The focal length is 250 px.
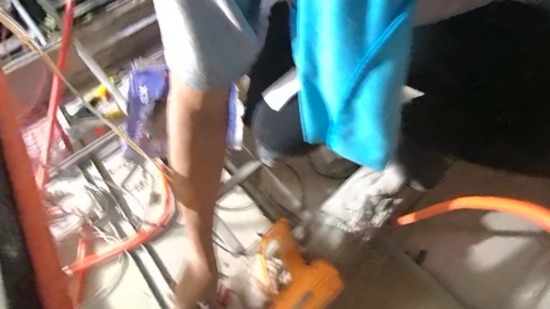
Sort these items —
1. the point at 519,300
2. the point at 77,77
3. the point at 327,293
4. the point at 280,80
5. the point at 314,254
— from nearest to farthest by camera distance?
1. the point at 280,80
2. the point at 327,293
3. the point at 314,254
4. the point at 519,300
5. the point at 77,77

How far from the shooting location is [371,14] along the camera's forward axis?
0.154 meters

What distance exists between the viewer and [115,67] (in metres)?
1.193

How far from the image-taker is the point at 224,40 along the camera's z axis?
0.737 ft

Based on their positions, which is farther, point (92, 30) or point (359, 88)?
point (92, 30)

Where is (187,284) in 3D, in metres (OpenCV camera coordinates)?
(-0.149, 0.221, 0.433)

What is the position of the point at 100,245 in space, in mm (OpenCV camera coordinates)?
(-589, 306, 856)

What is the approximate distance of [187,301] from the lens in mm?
420

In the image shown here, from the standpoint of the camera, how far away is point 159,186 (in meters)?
0.958

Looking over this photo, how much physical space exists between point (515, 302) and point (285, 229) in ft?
2.616

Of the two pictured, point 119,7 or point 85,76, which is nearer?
point 119,7

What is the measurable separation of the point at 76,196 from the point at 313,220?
923 mm

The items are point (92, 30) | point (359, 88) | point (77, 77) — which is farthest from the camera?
point (77, 77)

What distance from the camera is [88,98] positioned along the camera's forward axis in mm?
1162

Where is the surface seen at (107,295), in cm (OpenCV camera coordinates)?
(-53.5, 44.9, 80.8)

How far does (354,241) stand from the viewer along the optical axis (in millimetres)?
685

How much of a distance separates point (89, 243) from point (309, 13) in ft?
3.322

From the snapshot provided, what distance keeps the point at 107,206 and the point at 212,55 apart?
0.992m

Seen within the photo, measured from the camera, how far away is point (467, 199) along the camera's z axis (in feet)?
1.502

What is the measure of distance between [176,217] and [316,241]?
540 millimetres

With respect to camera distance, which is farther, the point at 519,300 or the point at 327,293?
the point at 519,300

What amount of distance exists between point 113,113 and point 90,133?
0.463 ft

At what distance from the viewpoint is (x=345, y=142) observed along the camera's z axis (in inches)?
9.50
